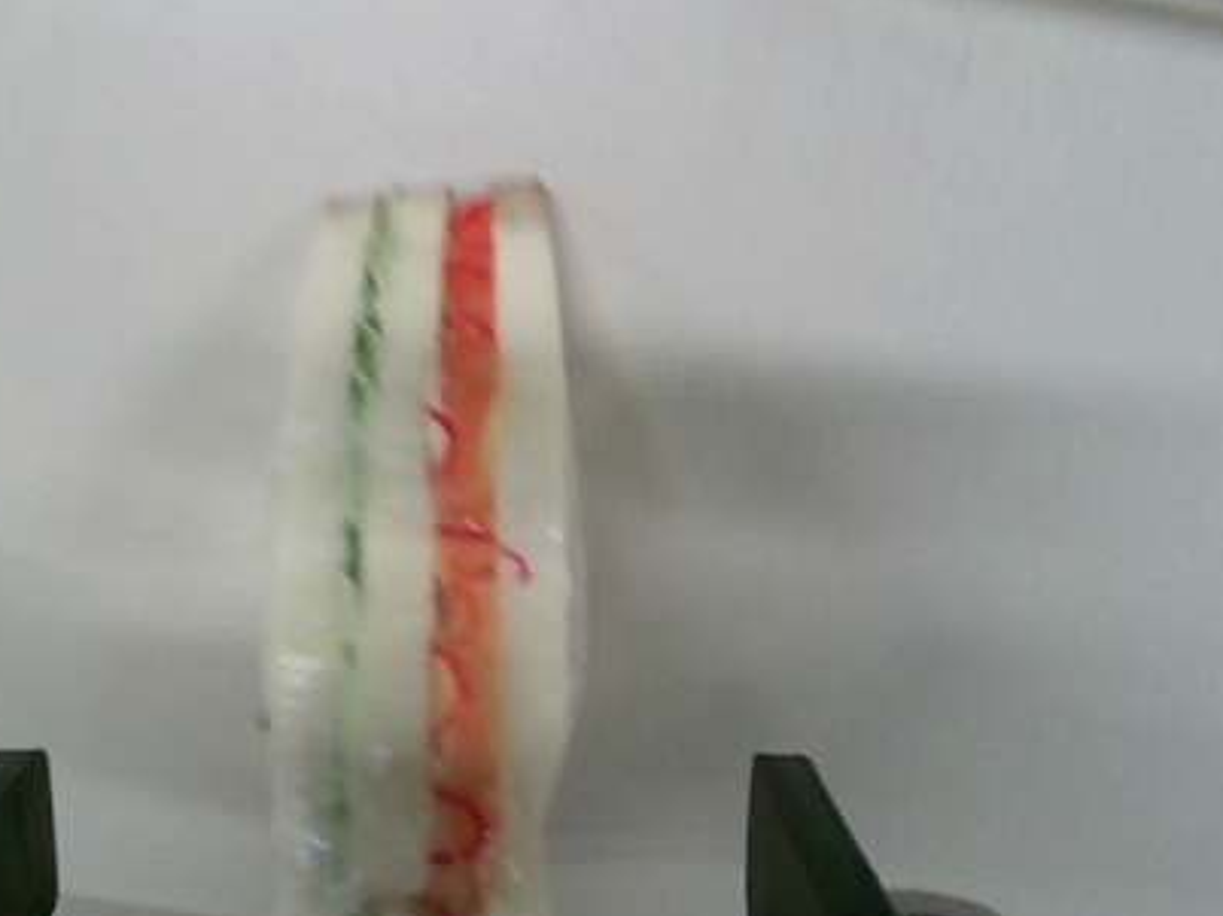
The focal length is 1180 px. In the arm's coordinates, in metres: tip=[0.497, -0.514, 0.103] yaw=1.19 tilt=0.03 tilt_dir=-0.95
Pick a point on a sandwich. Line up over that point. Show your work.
Sandwich: pixel (427, 652)
Going straight down, the gripper lands at: (424, 688)
Offset right in the picture: about 0.001 m
Offset up in the picture: about 0.006 m
Picture right, in the arm's axes = (cos(yaw), sin(yaw)) = (cos(1.19), sin(1.19)) = (0.372, 0.928)
Picture up, in the arm's axes = (-sin(yaw), cos(yaw)) = (-0.928, 0.372)
Move = offset right * picture right + offset up * picture up = 0.001 * (0.372, 0.928) + 0.006 * (-0.928, 0.372) = (-0.005, 0.003) m
New position = tip + move = (0.497, -0.514) + (-0.005, 0.003) = (0.492, -0.511) m
Length of the move = sqrt((-0.005)^2 + 0.003^2) = 0.006 m
Already lined up (within 0.02 m)? 0.006 < 0.02, so yes
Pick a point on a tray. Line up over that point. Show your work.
Tray: pixel (978, 412)
Going straight down, the gripper lands at: (424, 688)
Offset right in the picture: about 0.117 m
Offset up in the picture: about 0.028 m
Picture right, in the arm's axes = (cos(yaw), sin(yaw)) = (cos(1.19), sin(1.19)) = (0.372, 0.928)
Picture up, in the arm's axes = (-sin(yaw), cos(yaw)) = (-0.928, 0.372)
Move = offset right * picture right + offset up * picture up = 0.117 * (0.372, 0.928) + 0.028 * (-0.928, 0.372) = (0.018, 0.119) m
New position = tip + move = (0.497, -0.514) + (0.018, 0.119) = (0.515, -0.395) m
Length of the move = sqrt(0.018^2 + 0.119^2) = 0.120 m
Already lined up (within 0.02 m)? 0.120 >= 0.02, so no
